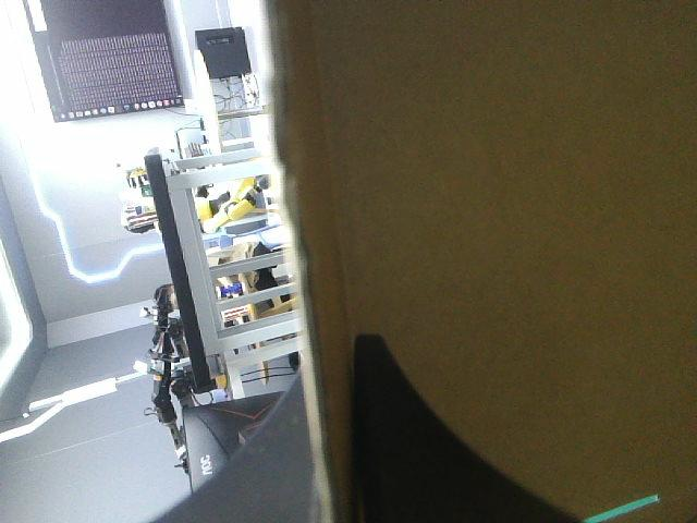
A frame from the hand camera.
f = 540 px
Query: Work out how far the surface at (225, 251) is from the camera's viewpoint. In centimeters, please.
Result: 320.9
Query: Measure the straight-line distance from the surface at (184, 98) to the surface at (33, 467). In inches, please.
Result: 120.5
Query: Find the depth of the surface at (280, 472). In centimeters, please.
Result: 6.9
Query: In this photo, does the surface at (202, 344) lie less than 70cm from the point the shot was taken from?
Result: no
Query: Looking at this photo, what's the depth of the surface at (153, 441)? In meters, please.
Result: 3.422
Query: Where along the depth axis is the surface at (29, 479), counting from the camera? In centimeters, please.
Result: 329.3
